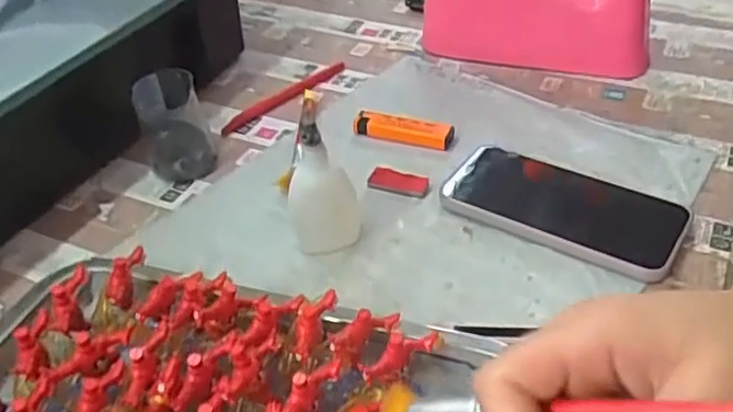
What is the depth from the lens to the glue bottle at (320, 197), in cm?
44.0
